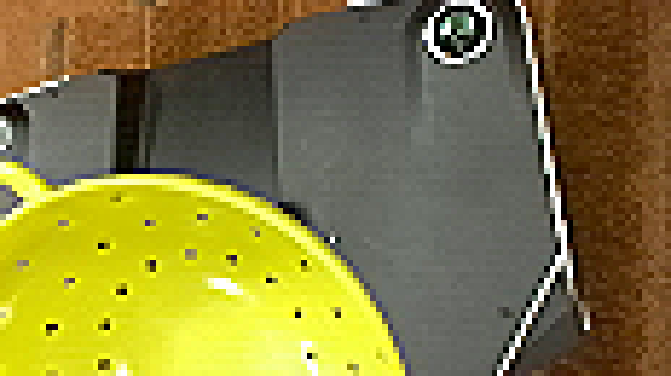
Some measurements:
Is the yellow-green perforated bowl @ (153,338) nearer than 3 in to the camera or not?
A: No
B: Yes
A: No
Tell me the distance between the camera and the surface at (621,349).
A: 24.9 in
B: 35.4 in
A: 24.9 in
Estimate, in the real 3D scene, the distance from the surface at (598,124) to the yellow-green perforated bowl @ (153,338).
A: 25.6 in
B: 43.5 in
A: 25.6 in
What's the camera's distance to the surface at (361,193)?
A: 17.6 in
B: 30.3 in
A: 17.6 in
